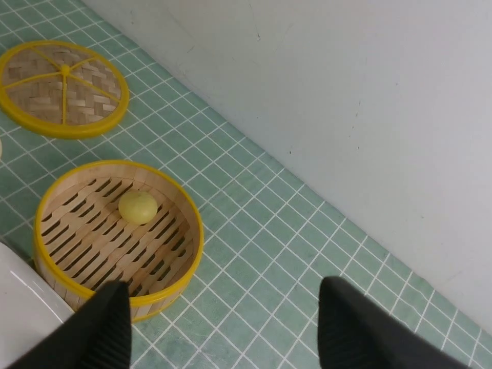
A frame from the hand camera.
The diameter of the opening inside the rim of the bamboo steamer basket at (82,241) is 21.6 cm.
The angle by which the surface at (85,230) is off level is 1 deg.
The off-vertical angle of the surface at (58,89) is 77 deg.
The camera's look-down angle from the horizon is 44 deg.
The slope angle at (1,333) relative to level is 2 deg.
